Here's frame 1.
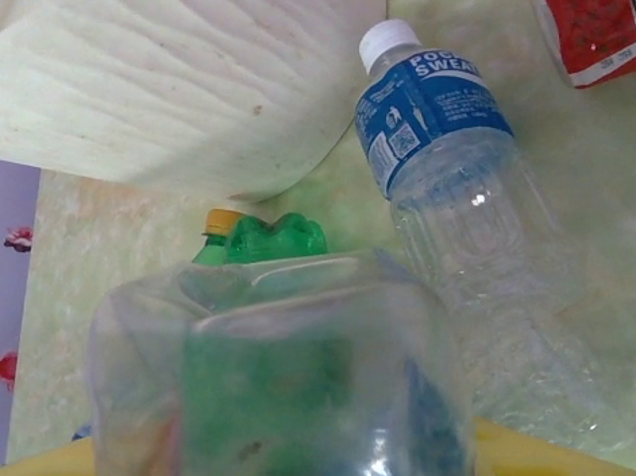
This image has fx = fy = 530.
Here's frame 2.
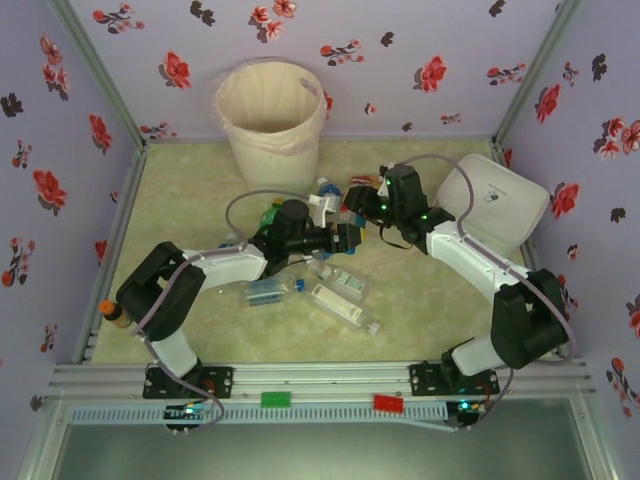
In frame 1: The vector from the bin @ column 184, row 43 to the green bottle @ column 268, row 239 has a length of 113 mm.
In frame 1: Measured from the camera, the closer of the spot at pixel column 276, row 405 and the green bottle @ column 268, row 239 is the spot at pixel column 276, row 405.
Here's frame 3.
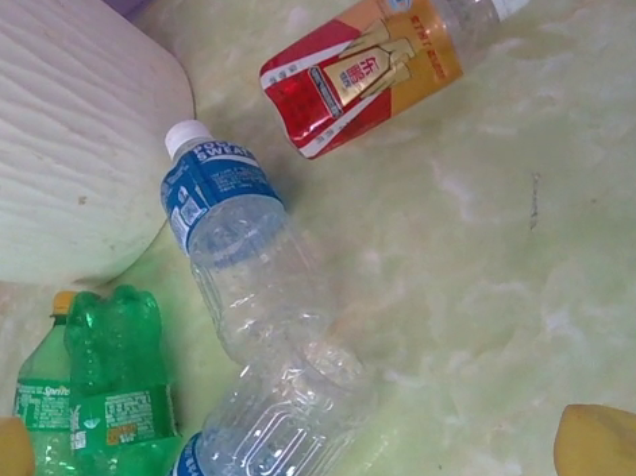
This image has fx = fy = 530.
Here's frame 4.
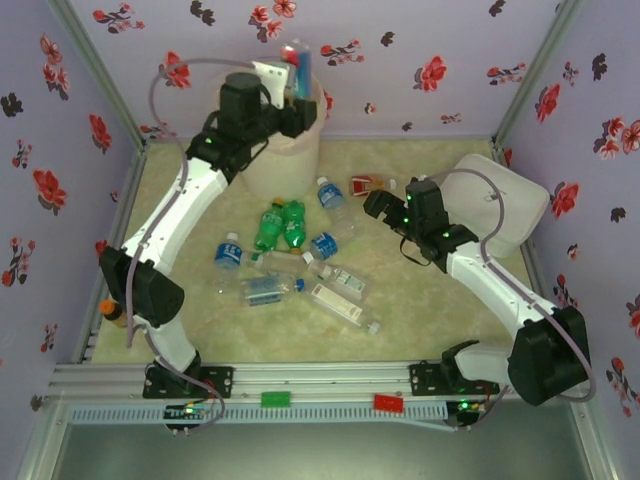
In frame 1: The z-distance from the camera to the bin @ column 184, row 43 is 229 mm.
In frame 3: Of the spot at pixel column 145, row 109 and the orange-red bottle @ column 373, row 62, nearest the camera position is the orange-red bottle @ column 373, row 62.
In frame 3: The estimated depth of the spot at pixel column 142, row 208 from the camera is 361 mm.
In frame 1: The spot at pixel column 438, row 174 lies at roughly 218 mm from the camera.
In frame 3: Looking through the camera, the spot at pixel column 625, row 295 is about 223 mm away.
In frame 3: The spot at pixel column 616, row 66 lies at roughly 245 mm from the camera.
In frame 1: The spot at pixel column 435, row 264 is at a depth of 216 mm.
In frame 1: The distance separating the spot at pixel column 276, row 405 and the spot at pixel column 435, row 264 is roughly 164 mm.
